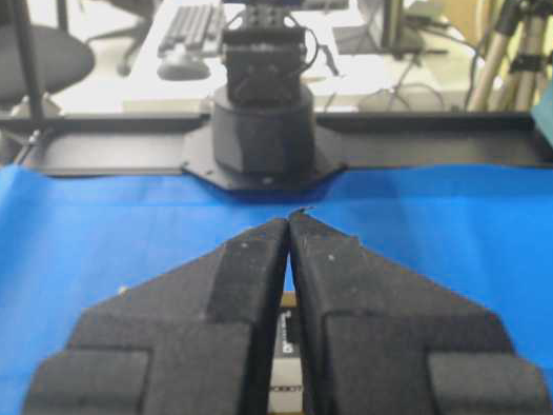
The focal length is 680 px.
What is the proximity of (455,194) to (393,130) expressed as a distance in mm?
181

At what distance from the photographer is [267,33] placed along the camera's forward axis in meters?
0.667

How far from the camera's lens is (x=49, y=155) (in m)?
0.839

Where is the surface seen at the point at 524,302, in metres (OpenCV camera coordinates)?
(0.216, 0.083, 0.601)

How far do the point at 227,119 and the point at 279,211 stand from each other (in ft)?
0.371

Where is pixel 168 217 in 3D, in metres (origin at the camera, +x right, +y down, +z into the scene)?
(-0.114, 0.011, 0.720)

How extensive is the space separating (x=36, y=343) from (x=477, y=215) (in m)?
0.454

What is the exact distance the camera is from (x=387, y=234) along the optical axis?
2.272 feet

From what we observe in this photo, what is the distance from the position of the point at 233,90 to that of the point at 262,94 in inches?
1.17

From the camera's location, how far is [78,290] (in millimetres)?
615

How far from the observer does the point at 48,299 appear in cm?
60.3

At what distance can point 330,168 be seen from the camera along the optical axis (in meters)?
0.783

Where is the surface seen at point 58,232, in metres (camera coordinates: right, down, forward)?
(-0.223, 0.025, 0.695)

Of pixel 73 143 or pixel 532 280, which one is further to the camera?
pixel 73 143

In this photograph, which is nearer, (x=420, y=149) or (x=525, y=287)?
(x=525, y=287)

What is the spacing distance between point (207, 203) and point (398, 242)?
210 millimetres

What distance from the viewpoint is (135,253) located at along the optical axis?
0.665 metres

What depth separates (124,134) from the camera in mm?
893

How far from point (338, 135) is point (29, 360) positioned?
0.472 meters

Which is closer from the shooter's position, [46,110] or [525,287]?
[525,287]

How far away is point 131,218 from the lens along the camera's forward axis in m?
0.719
